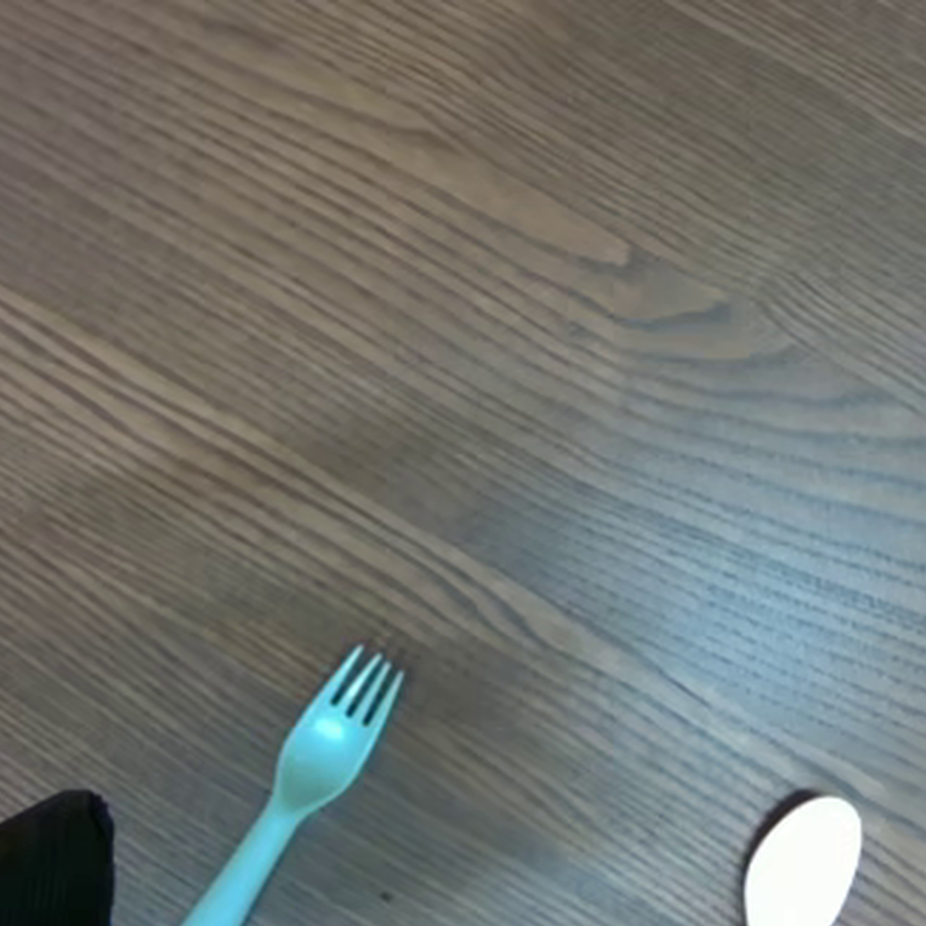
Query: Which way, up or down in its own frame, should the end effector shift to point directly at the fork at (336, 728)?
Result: down
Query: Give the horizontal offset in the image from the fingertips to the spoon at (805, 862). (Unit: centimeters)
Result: right by 7.8 centimeters
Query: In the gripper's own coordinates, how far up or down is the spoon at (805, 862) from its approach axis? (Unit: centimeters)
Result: down by 16.5 centimeters
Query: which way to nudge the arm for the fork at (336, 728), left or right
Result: left
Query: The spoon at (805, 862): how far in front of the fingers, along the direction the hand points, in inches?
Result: 6.0 inches
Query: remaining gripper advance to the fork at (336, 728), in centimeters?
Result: 16.6 centimeters
